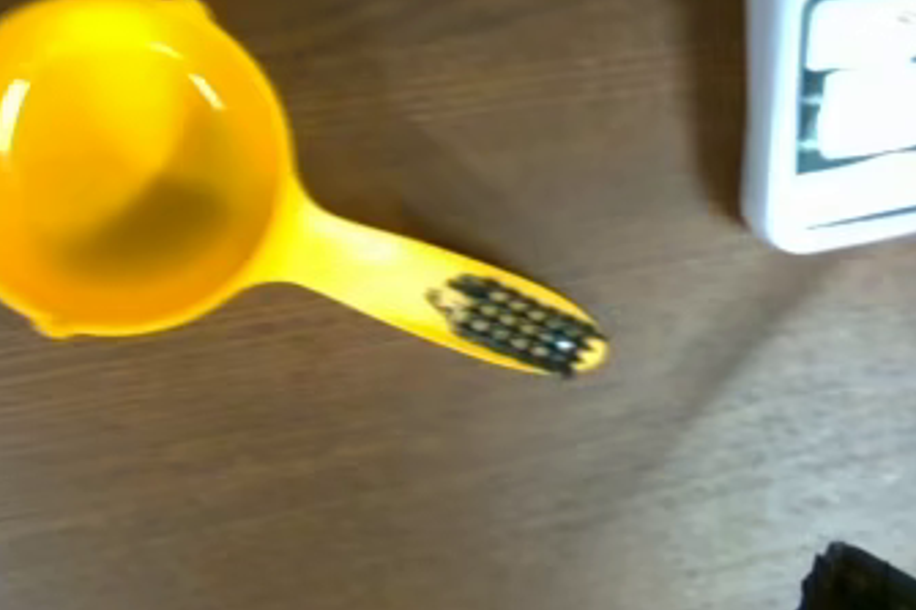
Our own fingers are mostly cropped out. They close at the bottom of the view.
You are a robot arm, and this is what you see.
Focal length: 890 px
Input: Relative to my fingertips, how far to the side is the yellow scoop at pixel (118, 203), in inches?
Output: The TCP must translate sideways to align with the yellow scoop at pixel (118, 203), by 2.5 inches left.
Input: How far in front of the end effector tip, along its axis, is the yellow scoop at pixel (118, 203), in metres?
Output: Along the gripper's pointing direction, the yellow scoop at pixel (118, 203) lies ahead of the fingertips by 0.112 metres.
